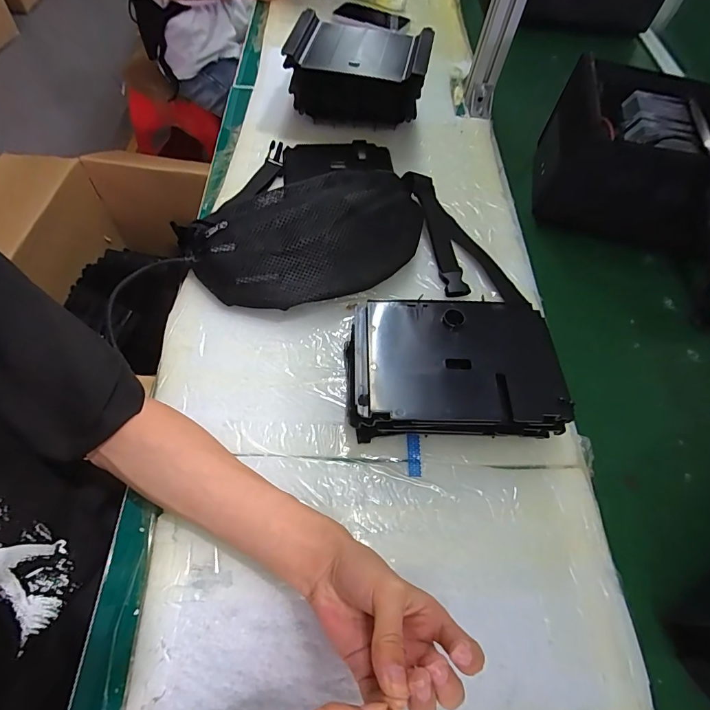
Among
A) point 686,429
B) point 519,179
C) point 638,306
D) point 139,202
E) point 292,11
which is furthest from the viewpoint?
point 139,202

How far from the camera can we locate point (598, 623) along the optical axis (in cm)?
32.2

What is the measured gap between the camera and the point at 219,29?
1.085 m

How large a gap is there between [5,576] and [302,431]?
242 millimetres

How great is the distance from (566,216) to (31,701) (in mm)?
772

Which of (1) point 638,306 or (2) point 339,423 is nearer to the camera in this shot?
(2) point 339,423

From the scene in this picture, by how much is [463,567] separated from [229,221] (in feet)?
1.355

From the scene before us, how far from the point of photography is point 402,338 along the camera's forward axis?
0.384 meters

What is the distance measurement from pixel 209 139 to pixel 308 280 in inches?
41.80

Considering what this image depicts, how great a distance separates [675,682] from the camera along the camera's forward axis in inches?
12.42

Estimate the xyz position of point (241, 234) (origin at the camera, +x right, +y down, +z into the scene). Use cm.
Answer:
(-12.4, -12.9, 45.0)

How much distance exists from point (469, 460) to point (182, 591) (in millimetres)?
274

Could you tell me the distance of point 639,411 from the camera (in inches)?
17.50

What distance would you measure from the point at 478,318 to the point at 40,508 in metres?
0.394

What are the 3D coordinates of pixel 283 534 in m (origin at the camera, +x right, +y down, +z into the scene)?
(-0.055, 0.138, 0.301)

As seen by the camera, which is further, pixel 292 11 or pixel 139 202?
pixel 139 202

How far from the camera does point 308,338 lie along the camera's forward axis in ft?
1.472

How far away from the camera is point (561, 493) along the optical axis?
0.376m

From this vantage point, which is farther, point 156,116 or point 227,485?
point 156,116

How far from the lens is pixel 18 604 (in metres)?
0.286

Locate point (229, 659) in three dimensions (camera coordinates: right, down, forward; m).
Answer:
(-0.095, 0.232, 0.295)

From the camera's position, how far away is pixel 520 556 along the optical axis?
0.347m

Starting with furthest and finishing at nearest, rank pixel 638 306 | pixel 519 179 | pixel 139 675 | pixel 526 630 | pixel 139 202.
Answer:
pixel 139 202 > pixel 519 179 > pixel 638 306 > pixel 526 630 > pixel 139 675
